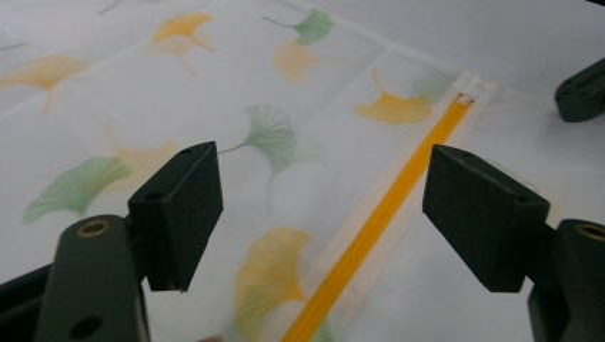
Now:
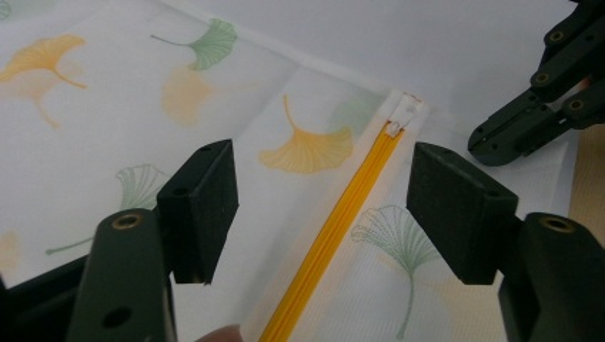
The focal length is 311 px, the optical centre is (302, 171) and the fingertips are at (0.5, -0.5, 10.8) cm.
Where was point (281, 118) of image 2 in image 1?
[371, 84]
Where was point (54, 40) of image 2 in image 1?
[190, 16]
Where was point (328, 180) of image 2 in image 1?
[411, 131]
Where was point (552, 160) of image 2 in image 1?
out of view
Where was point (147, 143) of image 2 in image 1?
[267, 91]
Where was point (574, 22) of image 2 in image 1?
out of view
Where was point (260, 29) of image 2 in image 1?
[351, 19]
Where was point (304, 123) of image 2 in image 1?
[390, 89]
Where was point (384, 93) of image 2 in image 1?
[457, 74]
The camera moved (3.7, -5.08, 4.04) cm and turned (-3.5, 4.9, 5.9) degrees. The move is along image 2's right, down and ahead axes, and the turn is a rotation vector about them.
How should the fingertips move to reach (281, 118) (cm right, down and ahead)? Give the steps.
In image 1: (371, 84)
Lens distortion: small
With the camera's turn undone = (371, 84) rotated by (3.5, -4.9, -5.9) degrees = (334, 59)
Parallax in y = 59 − 118 = -59 px
Pixels from centre = 59 − 171 = -112 px
Depth = (focal length × move down − pixels from centre × move ahead) ÷ parallax = (311 × (-5.08) − (-112) × 4.04) ÷ (-59) = (-1579.88 − (-452.48)) ÷ (-59) = -1127.4 ÷ (-59) = 19.1 cm
Right of the camera = (x − centre x) × depth ÷ focal length = (281 − 302) × 19.1 ÷ 311 = -1.3 cm
Down from the camera = (y − centre y) × depth ÷ focal length = (118 − 171) × 19.1 ÷ 311 = -3.3 cm
Offset = (right, down, depth) − fingertips = (-1.3, -3.3, 19.1) − (0.5, -0.5, 10.8) = (-1.8, -2.8, 8.3) cm
Between the fingers? no
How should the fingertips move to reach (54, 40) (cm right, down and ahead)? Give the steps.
In image 1: (190, 16)
Lens distortion: small
With the camera's turn undone = (190, 16) rotated by (3.5, -4.9, -5.9) degrees = (137, 0)
Parallax in x = 137 − 54 = 83 px
Pixels from centre = 137 − 302 = -165 px
Depth = (focal length × move right − pixels from centre × move ahead) ÷ parallax = (311 × 3.7 − (-165) × 4.04) ÷ 83 = (1150.7 − (-666.6)) ÷ 83 = 1817.3 ÷ 83 = 21.9 cm
Right of the camera ≈ -17.7 cm
Down from the camera ≈ -9.3 cm
Offset = (right, down, depth) − fingertips = (-17.7, -9.3, 21.9) − (0.5, -0.5, 10.8) = (-18.2, -8.8, 11.1) cm
Between the fingers? no
